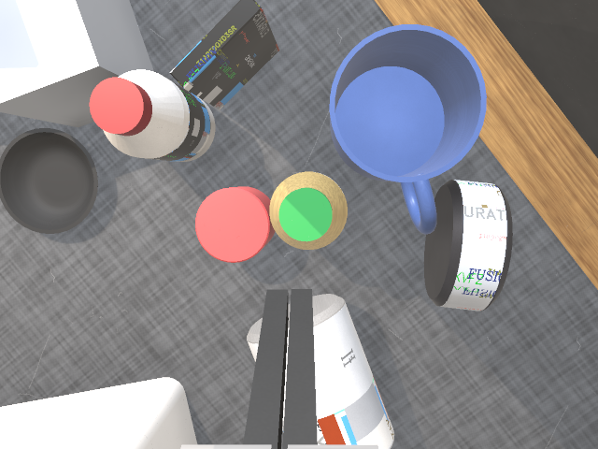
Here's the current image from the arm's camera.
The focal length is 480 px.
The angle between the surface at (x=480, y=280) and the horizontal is 22 deg.
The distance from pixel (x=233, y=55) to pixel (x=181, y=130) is 2.2 in.
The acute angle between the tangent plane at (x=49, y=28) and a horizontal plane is 0 deg.
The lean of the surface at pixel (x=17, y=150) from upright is 31 deg.
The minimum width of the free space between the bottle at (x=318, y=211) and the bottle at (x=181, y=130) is 2.6 in.
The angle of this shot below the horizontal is 83 deg.
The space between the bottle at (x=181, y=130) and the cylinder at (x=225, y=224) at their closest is 1.3 in.
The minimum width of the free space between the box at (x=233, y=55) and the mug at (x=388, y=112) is 2.1 in.
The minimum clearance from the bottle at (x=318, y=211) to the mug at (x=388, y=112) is 0.6 in.
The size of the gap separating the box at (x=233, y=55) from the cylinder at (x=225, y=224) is 2.4 in.
